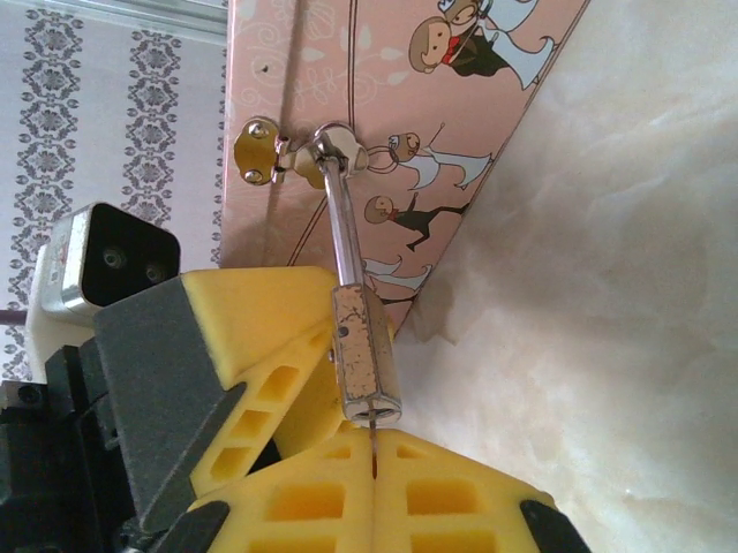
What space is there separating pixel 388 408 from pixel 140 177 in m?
0.716

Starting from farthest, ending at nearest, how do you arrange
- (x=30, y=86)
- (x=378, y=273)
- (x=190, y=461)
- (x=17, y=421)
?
(x=30, y=86)
(x=378, y=273)
(x=17, y=421)
(x=190, y=461)

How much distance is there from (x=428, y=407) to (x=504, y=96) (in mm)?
123

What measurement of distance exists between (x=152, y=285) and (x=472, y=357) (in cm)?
12.6

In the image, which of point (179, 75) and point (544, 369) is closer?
point (544, 369)

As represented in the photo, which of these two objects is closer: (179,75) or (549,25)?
(549,25)

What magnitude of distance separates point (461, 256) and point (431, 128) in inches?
2.06

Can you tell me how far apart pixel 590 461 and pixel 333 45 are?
118mm

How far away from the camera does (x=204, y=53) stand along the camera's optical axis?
71.9cm

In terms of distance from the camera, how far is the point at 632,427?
0.316ft

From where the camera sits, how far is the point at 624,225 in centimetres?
10.1

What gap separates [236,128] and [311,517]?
0.097 metres

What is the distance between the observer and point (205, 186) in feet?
2.349

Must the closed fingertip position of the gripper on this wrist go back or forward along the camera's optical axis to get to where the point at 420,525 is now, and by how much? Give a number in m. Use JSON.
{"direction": "back", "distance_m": 0.034}

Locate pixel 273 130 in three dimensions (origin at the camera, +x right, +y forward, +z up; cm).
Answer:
(-2.6, 12.3, 4.1)

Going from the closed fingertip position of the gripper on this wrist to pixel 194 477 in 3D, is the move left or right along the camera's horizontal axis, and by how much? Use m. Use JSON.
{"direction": "left", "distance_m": 0.040}

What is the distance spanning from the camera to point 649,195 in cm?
9.5

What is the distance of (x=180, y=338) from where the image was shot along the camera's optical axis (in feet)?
0.354

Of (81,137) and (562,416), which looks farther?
(81,137)

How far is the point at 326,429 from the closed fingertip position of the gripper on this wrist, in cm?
4.9

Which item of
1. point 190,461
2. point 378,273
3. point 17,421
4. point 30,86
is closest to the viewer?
point 190,461

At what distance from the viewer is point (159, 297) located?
0.115 metres

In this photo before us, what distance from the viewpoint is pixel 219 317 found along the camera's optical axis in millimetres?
106

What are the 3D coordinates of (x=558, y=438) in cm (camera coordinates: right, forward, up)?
(4.9, 11.7, -4.1)

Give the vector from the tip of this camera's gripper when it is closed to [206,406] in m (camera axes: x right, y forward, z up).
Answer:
(-0.036, 0.005, 0.008)

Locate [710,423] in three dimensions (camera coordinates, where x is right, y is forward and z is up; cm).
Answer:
(6.2, 8.1, -2.6)

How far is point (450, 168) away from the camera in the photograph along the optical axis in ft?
0.490
